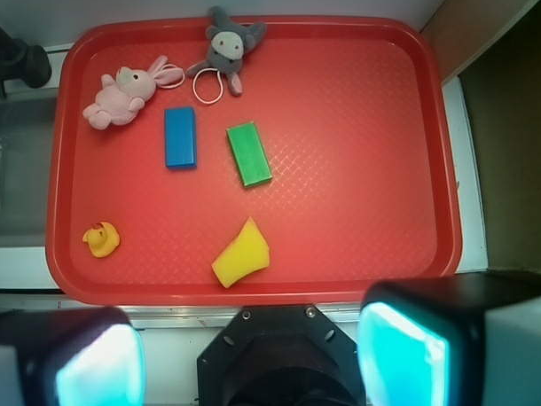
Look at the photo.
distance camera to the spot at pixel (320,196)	29.2 cm
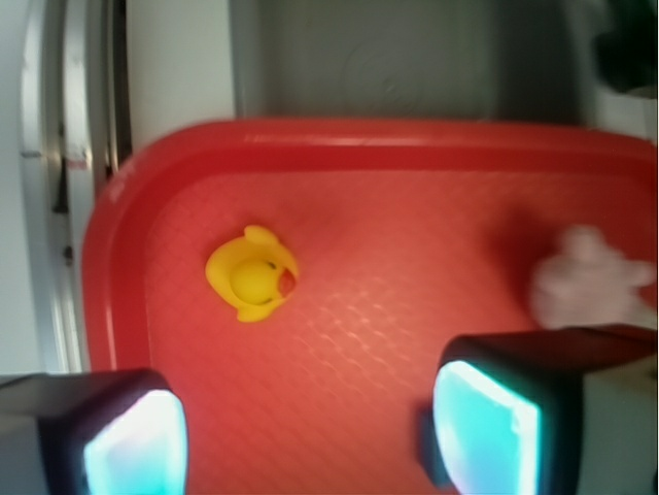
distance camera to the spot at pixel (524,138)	12.9 cm
